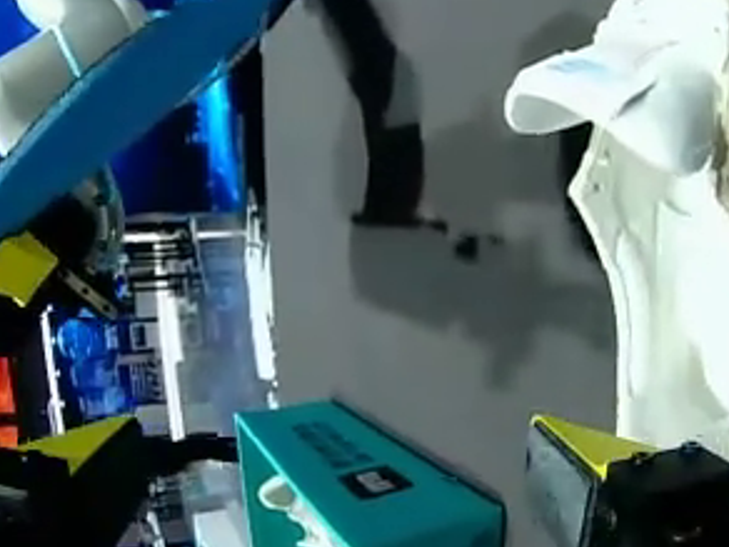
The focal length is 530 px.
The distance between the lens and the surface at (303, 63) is 74 centimeters.
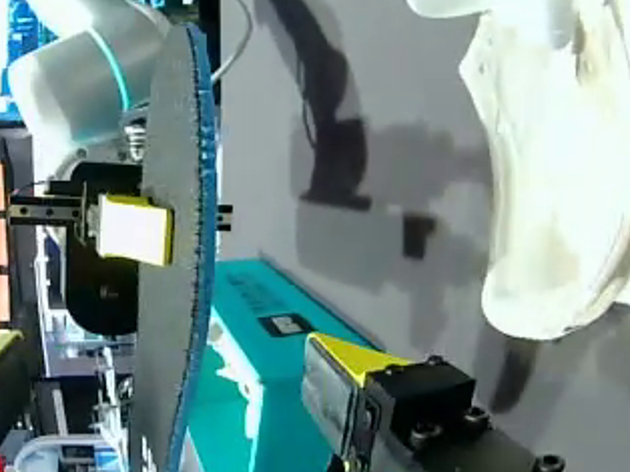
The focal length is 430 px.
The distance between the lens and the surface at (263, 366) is 40 centimeters.
